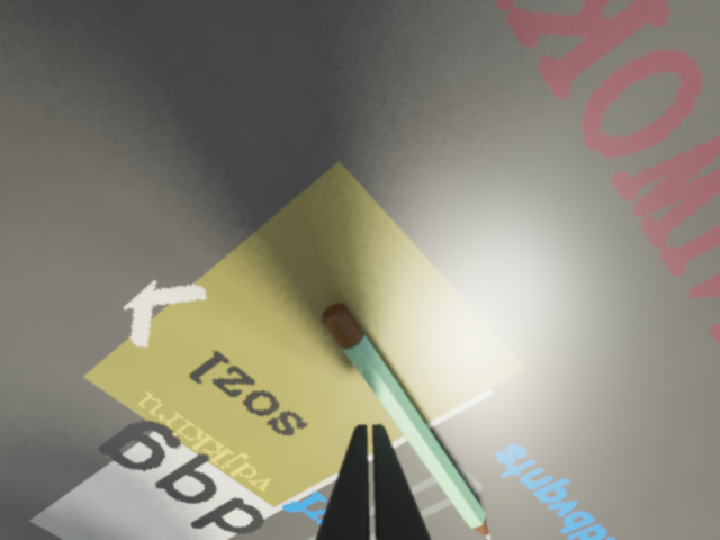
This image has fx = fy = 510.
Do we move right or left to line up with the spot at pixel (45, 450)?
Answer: Left.
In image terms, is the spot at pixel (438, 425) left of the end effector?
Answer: No.
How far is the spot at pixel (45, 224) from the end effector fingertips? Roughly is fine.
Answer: About 9 cm.
